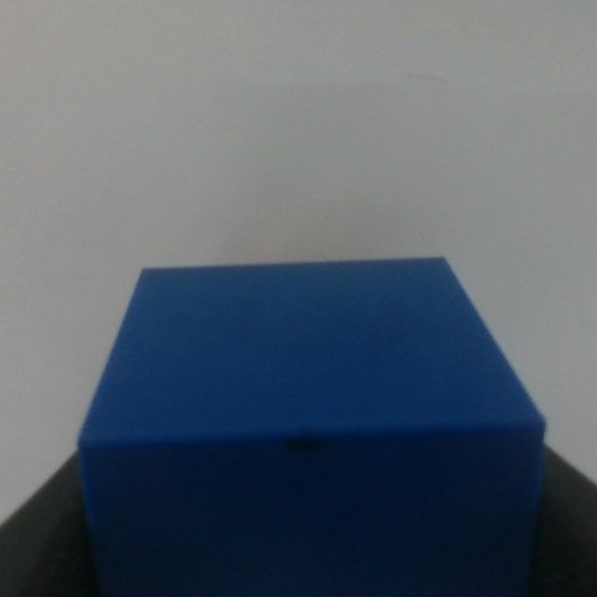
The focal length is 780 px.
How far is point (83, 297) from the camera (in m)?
0.276
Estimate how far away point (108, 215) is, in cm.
27.7
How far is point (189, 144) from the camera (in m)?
0.281
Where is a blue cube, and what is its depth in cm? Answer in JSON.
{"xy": [313, 407], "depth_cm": 13.9}
